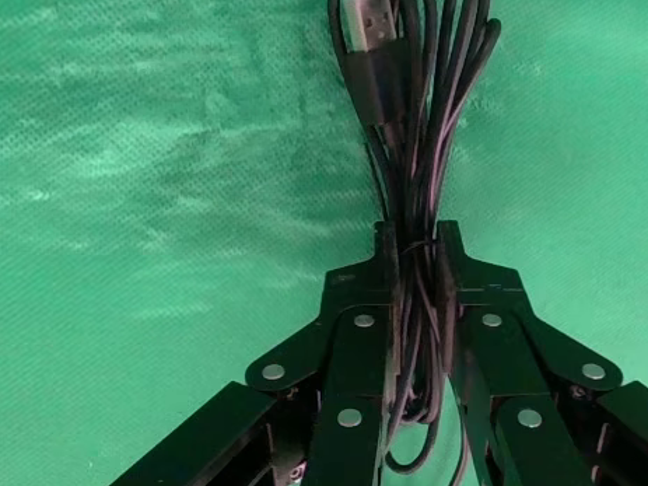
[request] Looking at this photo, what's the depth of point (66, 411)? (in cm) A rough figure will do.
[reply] That's 17 cm.
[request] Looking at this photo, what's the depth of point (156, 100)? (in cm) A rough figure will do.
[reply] That's 15 cm.
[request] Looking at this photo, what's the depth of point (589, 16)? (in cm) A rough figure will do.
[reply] That's 15 cm.
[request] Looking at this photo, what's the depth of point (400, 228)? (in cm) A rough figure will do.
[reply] That's 15 cm.
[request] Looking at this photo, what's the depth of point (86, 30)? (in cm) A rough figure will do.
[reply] That's 14 cm.
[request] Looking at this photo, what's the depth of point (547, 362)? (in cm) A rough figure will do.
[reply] That's 10 cm.
